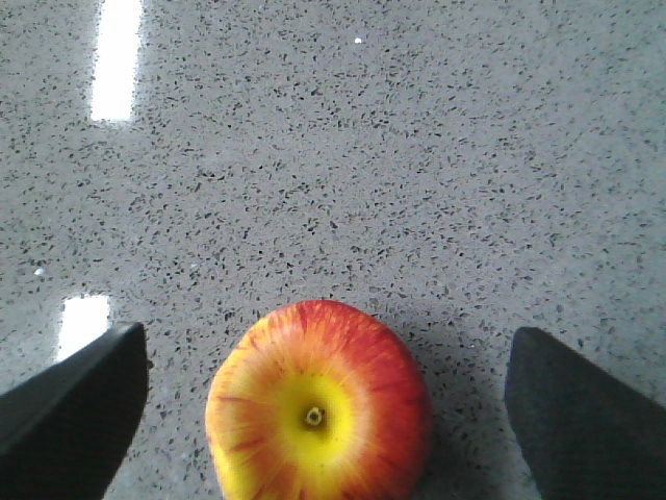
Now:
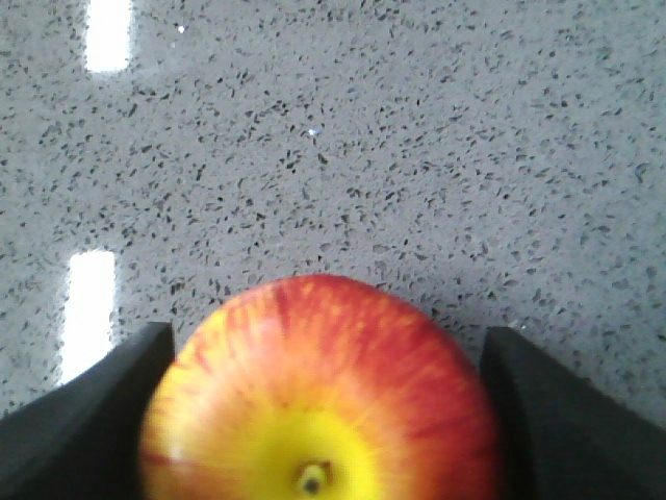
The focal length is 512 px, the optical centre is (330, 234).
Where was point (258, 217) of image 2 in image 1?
[288, 265]
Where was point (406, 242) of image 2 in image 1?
[392, 285]
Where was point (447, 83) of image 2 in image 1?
[421, 174]
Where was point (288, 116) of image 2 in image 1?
[309, 193]
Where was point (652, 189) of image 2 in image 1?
[561, 251]
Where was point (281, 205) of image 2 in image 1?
[304, 257]
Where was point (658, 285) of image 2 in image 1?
[564, 318]
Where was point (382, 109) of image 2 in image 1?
[376, 191]
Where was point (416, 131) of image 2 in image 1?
[400, 207]
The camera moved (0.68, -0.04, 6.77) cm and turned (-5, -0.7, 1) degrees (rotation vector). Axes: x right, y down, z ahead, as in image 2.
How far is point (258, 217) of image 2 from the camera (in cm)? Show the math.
In image 1: (288, 265)
Lens distortion: small
With the camera's turn undone = (288, 265) rotated by (5, 0.7, -1) degrees = (295, 221)
Disparity in x = 295 - 258 = 37 px
Pixels from centre = 295 - 330 = -35 px
Depth = (focal length * move right - pixels from centre * move ahead) / disparity = (512 * 0.68 - (-35) * 6.77) / 37 = (348.16 - (-236.95)) / 37 = 585.11 / 37 = 15.8 cm
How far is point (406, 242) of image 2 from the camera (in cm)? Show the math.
In image 1: (392, 285)
Lens distortion: small
With the camera's turn undone = (392, 285) rotated by (5, 0.7, -1) degrees = (399, 239)
Disparity in x = 399 - 406 = -7 px, too small to triangulate
Estimated depth: about 15.6 cm
